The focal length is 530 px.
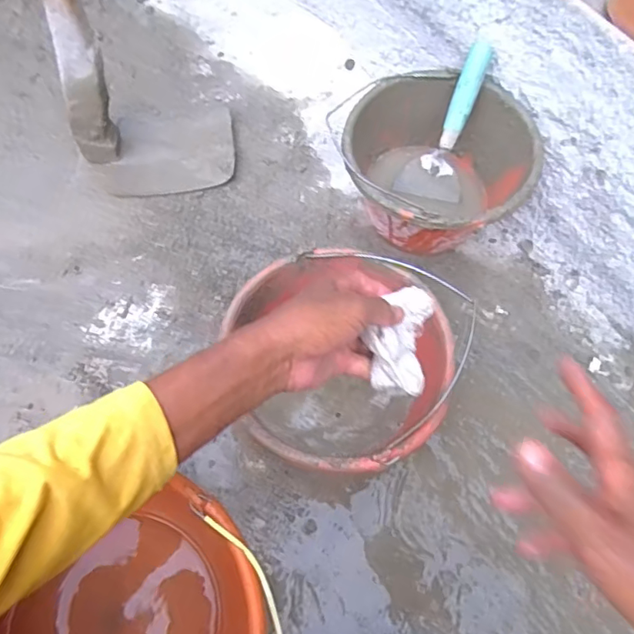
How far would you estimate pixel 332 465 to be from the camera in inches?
19.32

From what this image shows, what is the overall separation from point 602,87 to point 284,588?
0.684 m

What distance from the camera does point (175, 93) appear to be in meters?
0.926

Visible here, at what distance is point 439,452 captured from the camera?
0.662 metres

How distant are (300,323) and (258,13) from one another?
2.890ft

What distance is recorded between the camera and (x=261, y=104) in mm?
934

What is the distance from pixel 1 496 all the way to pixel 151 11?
1031 millimetres

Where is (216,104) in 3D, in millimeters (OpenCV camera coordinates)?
(-175, -371, 921)

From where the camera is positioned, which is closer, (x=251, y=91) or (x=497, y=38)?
(x=497, y=38)

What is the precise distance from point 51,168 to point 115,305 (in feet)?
0.958

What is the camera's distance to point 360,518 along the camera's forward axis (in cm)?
62.1

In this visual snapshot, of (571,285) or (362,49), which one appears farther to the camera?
(362,49)

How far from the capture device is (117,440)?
1.029 ft

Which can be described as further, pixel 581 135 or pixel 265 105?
pixel 265 105

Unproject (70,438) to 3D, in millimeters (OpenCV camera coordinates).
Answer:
(-143, 70, 306)

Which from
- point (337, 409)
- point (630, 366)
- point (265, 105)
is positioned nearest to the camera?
point (337, 409)

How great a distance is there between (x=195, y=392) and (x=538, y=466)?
21.3 cm

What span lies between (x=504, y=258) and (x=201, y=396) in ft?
1.969

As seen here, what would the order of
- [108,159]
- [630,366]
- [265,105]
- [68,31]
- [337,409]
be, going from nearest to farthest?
[337,409] → [68,31] → [630,366] → [108,159] → [265,105]

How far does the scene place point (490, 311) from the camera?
766 millimetres

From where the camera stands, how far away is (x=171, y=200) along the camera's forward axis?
830mm

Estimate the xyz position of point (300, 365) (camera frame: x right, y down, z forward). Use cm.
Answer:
(-1.2, 3.5, 37.7)

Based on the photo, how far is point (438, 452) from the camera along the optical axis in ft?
2.170
